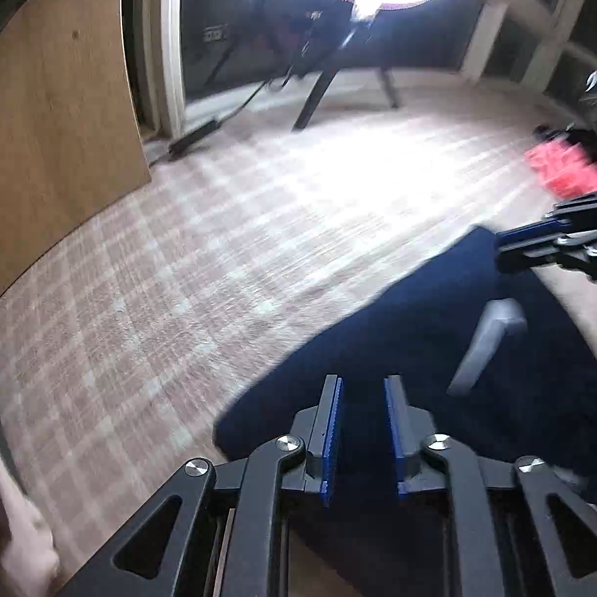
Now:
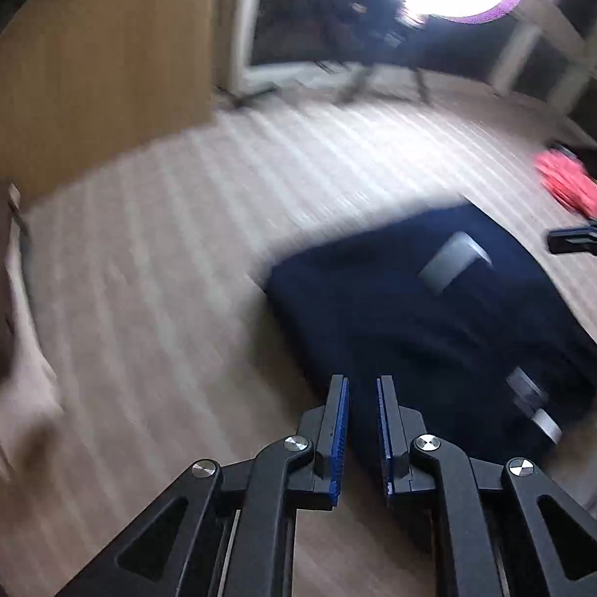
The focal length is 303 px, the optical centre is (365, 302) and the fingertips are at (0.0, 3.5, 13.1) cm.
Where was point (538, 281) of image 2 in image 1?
[564, 331]
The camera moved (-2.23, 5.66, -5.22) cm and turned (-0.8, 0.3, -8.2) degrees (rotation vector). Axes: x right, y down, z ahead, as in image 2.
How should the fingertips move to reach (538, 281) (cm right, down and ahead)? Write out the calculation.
Same point in image 1: (564, 331)
Lens distortion: too large to triangulate
Estimated depth ≈ 25.1 cm
Right of the camera ≈ 16.4 cm
Down from the camera ≈ -1.9 cm
From the fingertips = (right, down, depth) − fingertips = (16.4, -1.9, 25.1) − (0.0, 3.5, 13.1) = (16.4, -5.4, 12.0) cm
Between the fingers? no
